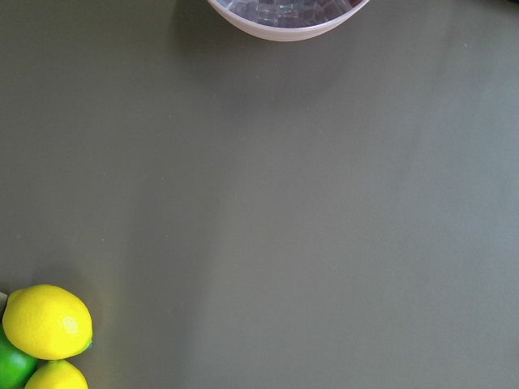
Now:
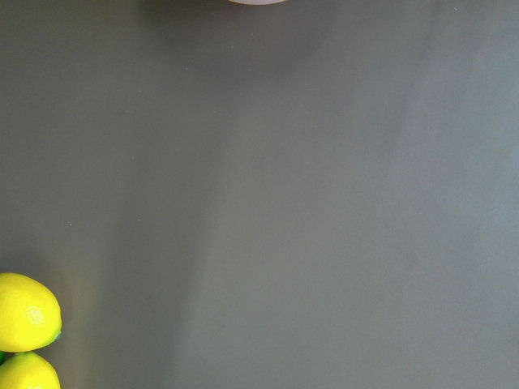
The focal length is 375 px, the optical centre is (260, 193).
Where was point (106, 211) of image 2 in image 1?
[136, 227]
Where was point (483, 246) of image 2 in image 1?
[490, 267]
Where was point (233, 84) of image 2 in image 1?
[258, 112]
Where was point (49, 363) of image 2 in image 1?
[79, 370]
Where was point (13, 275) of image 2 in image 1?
[50, 287]
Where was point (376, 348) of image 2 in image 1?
[388, 363]
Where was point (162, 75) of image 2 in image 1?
[192, 103]
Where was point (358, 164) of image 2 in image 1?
[373, 188]
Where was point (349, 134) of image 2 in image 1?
[364, 160]
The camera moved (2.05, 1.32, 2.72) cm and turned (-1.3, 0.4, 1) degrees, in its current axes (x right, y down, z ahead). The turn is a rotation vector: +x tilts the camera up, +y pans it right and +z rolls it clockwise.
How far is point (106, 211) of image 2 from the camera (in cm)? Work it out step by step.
Match in image 1: (136, 227)
Lens distortion: small
With the camera's turn undone = (136, 227) rotated by (1.3, -0.4, -1) degrees = (134, 221)
Shift in x = 134 - 106 = 28 px
Pixels from centre = 134 - 260 = -126 px
Depth = (focal length × move right - pixels from centre × move ahead) / shift = (375 × 2.05 - (-126) × 2.72) / 28 = (768.75 - (-342.72)) / 28 = 1111.47 / 28 = 39.7 cm
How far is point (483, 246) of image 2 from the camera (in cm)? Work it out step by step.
Match in image 1: (490, 267)
Lens distortion: small
With the camera's turn undone = (490, 267) rotated by (1.3, -0.4, -1) degrees = (487, 254)
Shift in y = 254 - 246 = 8 px, too small to triangulate
Estimated depth ≈ 39.7 cm
